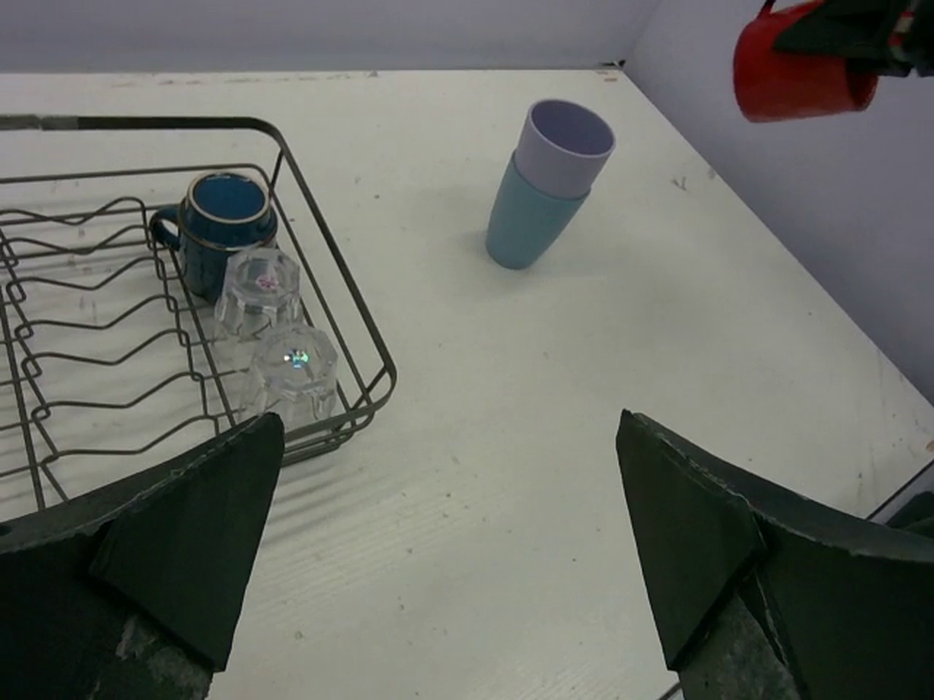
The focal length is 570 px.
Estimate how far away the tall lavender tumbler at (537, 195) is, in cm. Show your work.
Physical span ≈ 16.0 cm
Endpoints: (503, 264), (582, 106)
Span in pixels = √((582 − 503)² + (264 − 106)²) = 177 px
Depth = focal length × physical span ÷ span in pixels = 570 × 16.0 ÷ 177 = 51.5 cm
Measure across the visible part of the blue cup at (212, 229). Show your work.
Physical span ≈ 8.1 cm
Endpoints: (179, 262), (259, 184)
Span in pixels = √((259 − 179)² + (262 − 184)²) = 112 px
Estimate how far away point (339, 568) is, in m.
0.367
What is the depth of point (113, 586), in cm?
8.0
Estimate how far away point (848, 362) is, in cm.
68.3
